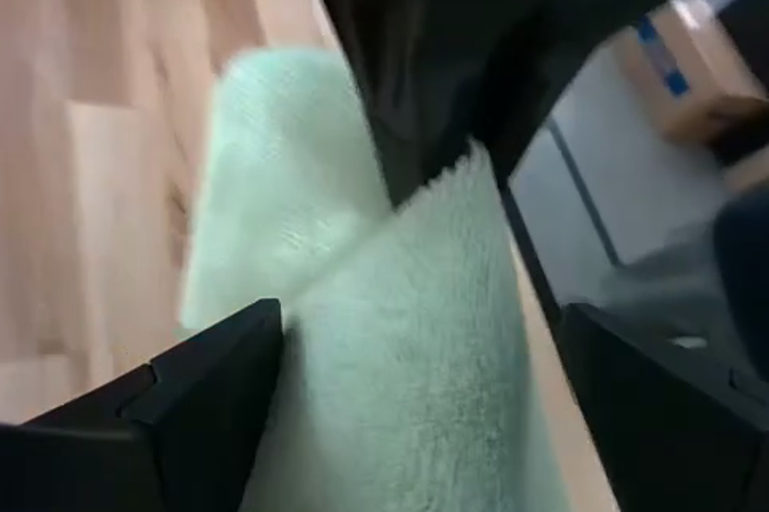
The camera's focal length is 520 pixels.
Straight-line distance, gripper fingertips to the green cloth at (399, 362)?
roughly 1.3 centimetres
